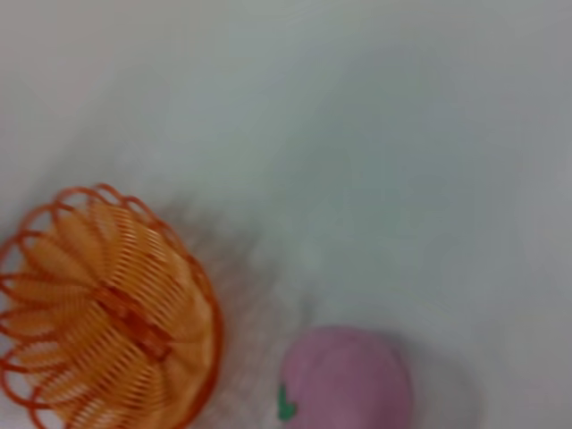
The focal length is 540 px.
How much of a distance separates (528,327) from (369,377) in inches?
3.05

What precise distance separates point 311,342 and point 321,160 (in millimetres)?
119

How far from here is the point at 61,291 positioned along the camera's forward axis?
0.345m

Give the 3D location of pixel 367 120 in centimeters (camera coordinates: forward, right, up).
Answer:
(32.3, 4.5, 5.7)

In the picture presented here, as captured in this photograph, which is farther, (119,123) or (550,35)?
(119,123)

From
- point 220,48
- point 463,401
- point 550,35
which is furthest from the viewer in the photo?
point 220,48

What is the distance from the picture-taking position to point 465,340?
0.833 feet

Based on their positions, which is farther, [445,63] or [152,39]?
[152,39]

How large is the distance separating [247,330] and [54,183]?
0.206 meters

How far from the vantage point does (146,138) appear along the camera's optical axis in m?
0.391

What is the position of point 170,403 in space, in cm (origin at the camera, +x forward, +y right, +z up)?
(29.5, -6.6, -10.2)

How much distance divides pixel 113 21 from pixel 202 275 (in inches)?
10.35

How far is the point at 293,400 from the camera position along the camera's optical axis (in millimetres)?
237

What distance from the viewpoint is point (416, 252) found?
0.917 feet

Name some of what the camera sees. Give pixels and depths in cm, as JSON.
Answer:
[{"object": "peach", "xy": [348, 380], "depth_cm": 22.9}, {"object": "basket", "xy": [99, 313], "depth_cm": 33.5}]

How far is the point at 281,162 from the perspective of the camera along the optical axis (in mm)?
336

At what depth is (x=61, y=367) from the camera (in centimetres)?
32.2

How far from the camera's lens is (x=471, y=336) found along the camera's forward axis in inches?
9.99
